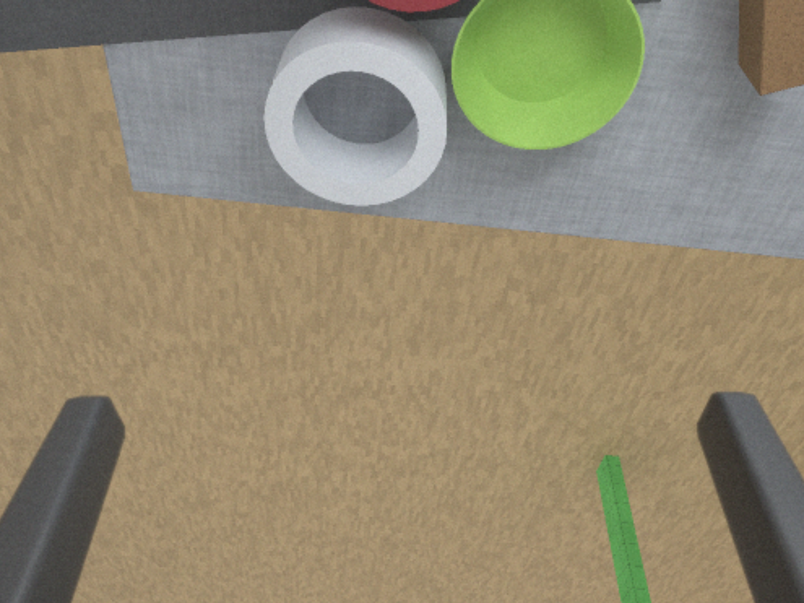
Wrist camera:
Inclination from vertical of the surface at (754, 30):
1 deg
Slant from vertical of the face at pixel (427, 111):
90 deg
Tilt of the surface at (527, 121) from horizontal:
66 deg
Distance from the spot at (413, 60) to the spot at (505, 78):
0.08 m
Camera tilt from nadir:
44 deg
